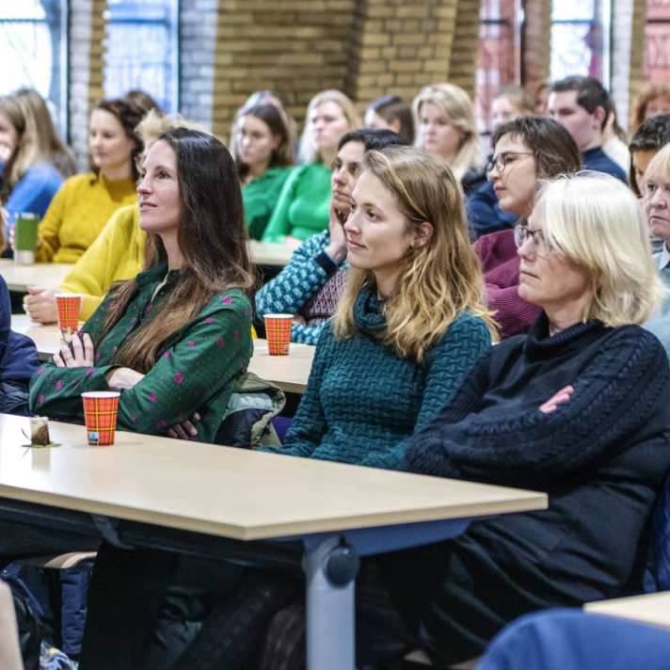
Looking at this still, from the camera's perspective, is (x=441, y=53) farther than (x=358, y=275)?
Yes

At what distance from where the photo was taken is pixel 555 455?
5.01 m

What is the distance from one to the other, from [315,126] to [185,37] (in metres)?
4.74

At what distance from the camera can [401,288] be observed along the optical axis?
597cm

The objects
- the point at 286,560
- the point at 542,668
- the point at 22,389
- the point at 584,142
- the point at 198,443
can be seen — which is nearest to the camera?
the point at 542,668

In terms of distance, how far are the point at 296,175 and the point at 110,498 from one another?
7743 millimetres

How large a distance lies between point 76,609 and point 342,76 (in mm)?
10084

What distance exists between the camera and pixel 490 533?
507 centimetres

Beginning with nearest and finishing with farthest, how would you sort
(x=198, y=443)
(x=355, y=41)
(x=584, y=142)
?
(x=198, y=443) → (x=584, y=142) → (x=355, y=41)

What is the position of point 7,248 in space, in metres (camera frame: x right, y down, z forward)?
(-1.49, -0.39, 12.00)

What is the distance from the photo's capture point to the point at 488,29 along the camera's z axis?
65.7ft

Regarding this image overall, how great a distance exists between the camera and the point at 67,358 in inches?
250

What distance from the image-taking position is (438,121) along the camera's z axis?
1136cm

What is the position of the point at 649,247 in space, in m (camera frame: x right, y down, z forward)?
(0.63, -0.17, 5.27)

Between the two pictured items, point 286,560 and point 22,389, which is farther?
point 22,389

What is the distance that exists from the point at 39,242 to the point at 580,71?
33.9 feet

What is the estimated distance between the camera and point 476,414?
535 centimetres

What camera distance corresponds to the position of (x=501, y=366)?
5481 mm

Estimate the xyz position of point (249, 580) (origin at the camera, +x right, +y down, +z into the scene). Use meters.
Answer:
(-0.17, 0.48, 5.13)

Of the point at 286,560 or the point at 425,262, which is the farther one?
the point at 425,262

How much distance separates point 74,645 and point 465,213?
186 centimetres

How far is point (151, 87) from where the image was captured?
57.1 ft

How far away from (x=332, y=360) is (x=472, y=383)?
0.59 metres
